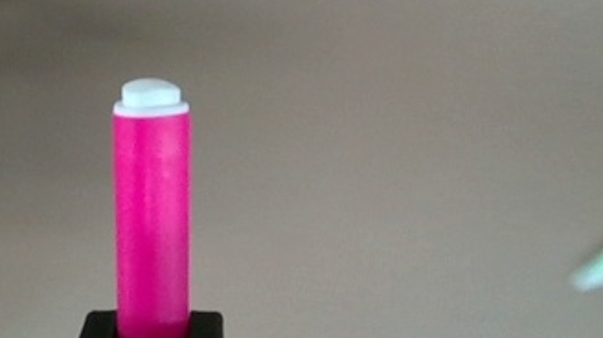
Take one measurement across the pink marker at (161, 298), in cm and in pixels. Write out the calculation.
Real span ≈ 1.4 cm
Endpoints: (116, 298), (188, 298)
Span in pixels = 188 - 116 = 72 px
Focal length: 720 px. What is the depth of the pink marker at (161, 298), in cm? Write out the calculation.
Distance from the camera = focal length × real span / span in pixels = 720 × 1.4 / 72 = 14.0 cm
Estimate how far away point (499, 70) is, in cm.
43.8
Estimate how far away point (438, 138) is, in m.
0.460
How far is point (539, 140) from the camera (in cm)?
47.2
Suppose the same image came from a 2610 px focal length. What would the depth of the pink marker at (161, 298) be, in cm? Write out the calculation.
Distance from the camera = focal length × real span / span in pixels = 2610 × 1.4 / 72 = 50.7 cm
